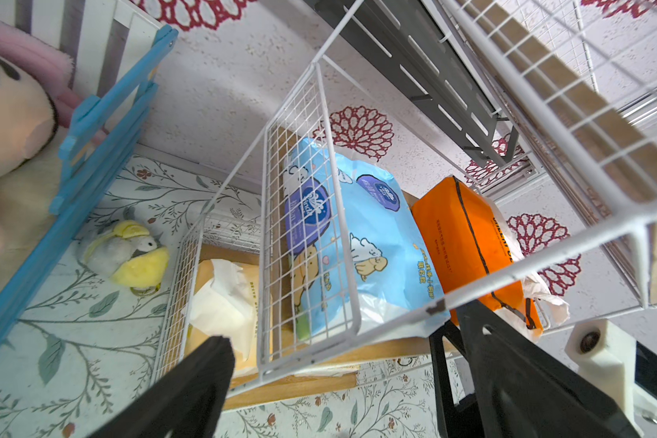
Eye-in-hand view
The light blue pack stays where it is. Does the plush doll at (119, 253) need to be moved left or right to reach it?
Right

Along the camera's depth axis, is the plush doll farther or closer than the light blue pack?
Farther

